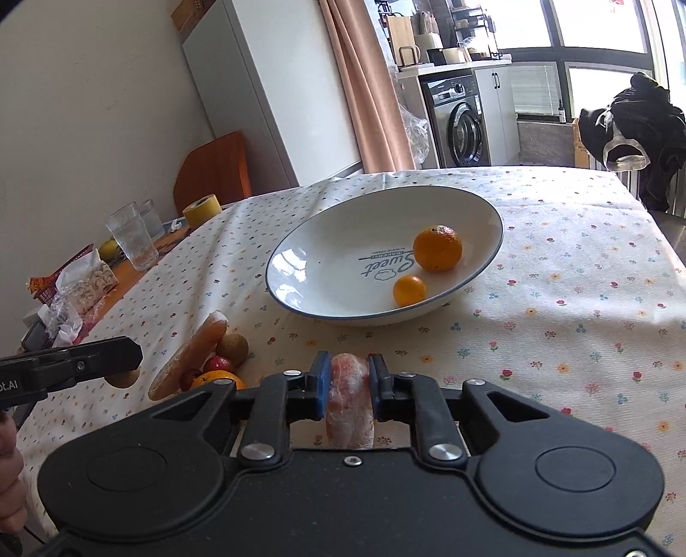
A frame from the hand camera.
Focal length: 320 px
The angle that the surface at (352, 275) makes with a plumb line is 88°.
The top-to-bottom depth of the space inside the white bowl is 3.4 cm.
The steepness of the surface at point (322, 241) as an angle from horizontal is 41°.
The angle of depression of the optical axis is 33°.
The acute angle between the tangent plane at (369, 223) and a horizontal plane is 36°.
